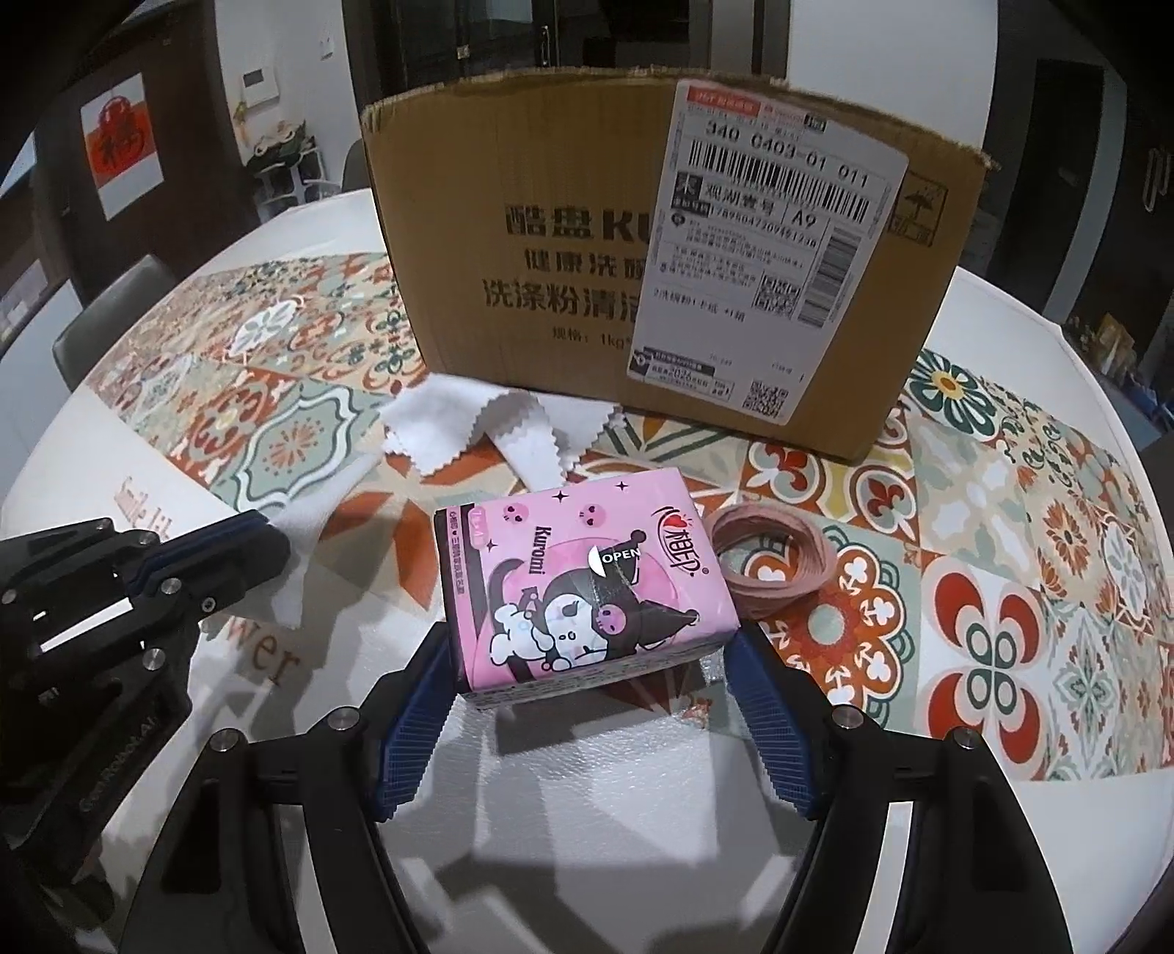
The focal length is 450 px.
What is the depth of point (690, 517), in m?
0.117
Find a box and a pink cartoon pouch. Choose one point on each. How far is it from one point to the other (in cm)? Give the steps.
Box: at (519, 203), depth: about 13.9 cm
Pink cartoon pouch: at (572, 588), depth: about 10.6 cm
Difference across the image: about 13.3 cm
Depth difference = 13.9 - 10.6 = 3.3 cm
Total distance = sqrt(difference across the image^2 + depth difference^2) = sqrt(13.3^2 + 3.3^2) = 13.7 cm
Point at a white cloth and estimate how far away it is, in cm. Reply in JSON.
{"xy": [438, 419], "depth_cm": 20.3}
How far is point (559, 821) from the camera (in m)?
0.116
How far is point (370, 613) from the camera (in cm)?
15.7
